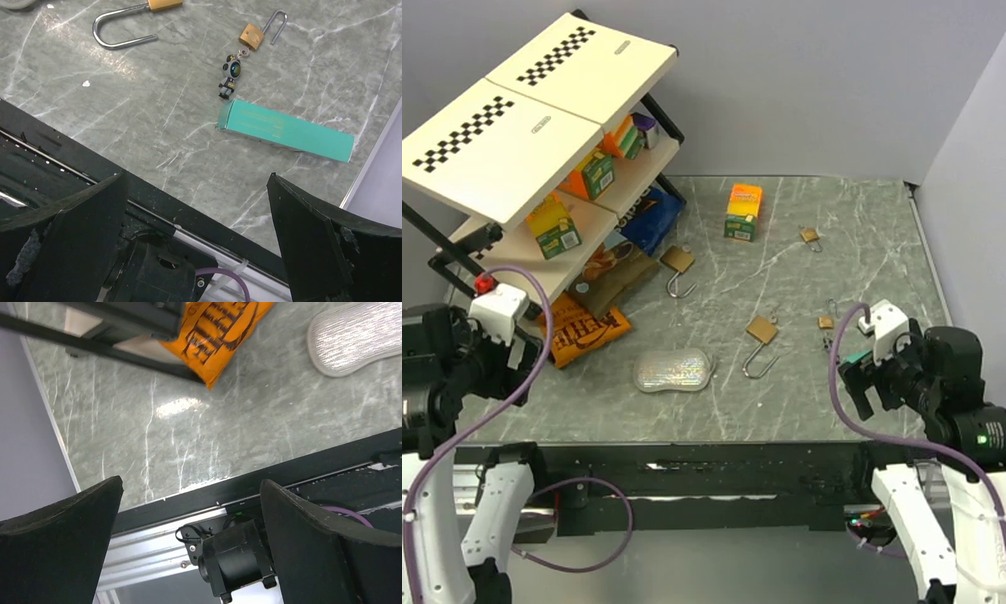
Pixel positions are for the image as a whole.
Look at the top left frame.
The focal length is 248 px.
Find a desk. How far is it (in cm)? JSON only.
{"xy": [126, 101], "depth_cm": 33.7}
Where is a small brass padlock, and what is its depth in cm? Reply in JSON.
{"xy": [251, 36], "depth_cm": 35.3}
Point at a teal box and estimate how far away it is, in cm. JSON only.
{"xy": [286, 131], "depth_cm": 32.8}
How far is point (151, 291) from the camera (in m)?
0.21
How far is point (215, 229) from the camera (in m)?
0.37
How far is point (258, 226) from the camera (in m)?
0.38
